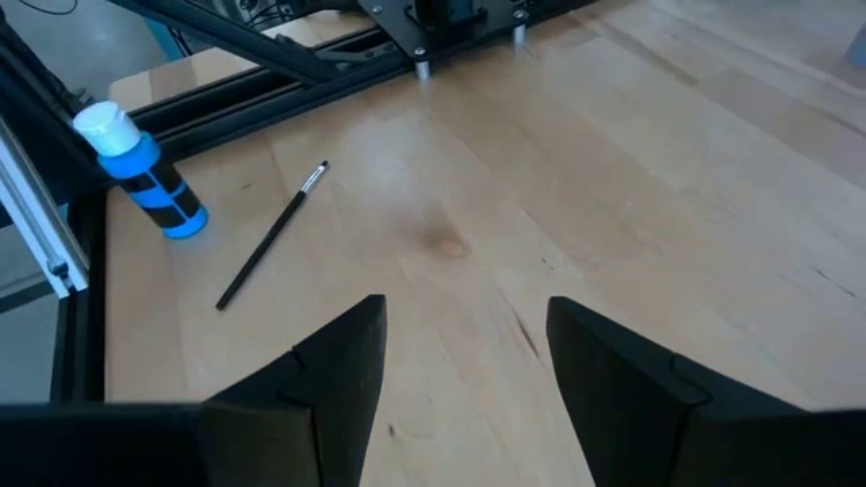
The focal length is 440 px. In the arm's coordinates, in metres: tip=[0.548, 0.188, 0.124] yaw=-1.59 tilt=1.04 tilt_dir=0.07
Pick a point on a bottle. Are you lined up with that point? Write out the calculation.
Bottle: at (152, 181)
Where the gripper would land if lowered vertically: (497, 449)
Offset right in the image ≈ -0.206 m
Offset up in the image ≈ 0.153 m
Image right, in the arm's axes = (cos(yaw), sin(yaw)) = (cos(-1.59), sin(-1.59)) = (-0.019, -1.000)
Image up, in the arm's axes = (-sin(yaw), cos(yaw)) = (1.000, -0.019)
Move = offset right × image right + offset up × image up = -0.206 × (-0.019, -1.000) + 0.153 × (1.000, -0.019) = (0.157, 0.203) m
Target = tip + move = (0.548, 0.188) + (0.157, 0.203) = (0.705, 0.391) m
Length of the move = √(0.157² + 0.203²) = 0.257 m
Lined up (within 0.02 m)? 0.257 ≥ 0.02, so no
